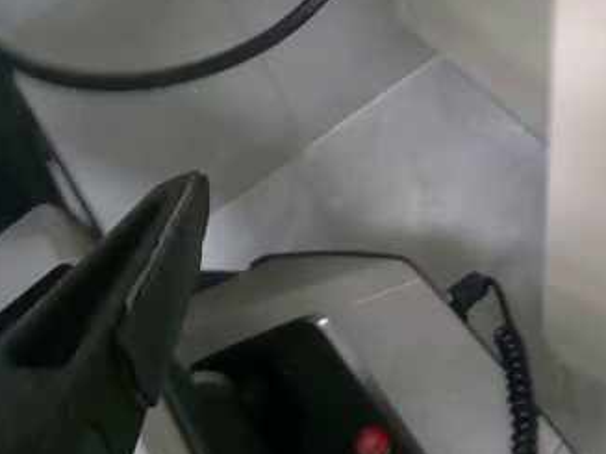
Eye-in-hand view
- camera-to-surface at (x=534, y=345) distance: 0.701 meters.
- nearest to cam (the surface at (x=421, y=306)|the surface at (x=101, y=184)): The surface at (x=421, y=306).
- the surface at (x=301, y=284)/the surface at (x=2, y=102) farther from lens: The surface at (x=301, y=284).
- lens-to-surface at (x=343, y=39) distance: 0.829 meters.
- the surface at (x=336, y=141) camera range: 0.934 meters.
